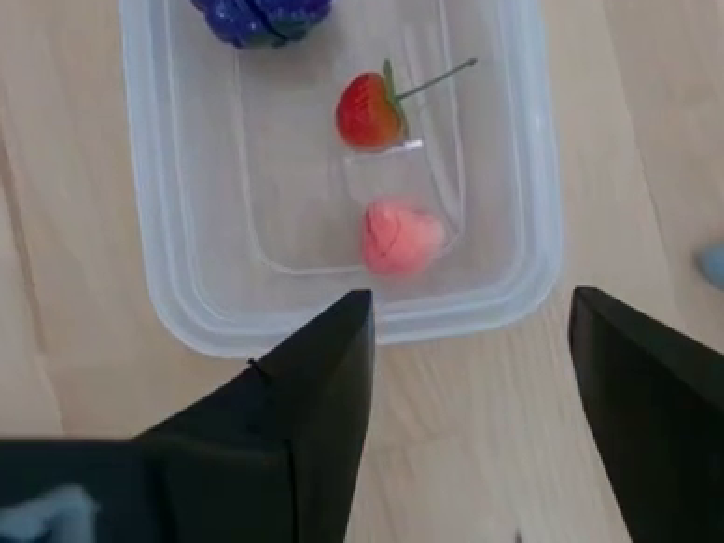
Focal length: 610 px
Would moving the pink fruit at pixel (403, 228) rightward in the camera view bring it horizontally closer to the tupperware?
no

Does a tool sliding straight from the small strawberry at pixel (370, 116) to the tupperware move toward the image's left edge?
yes

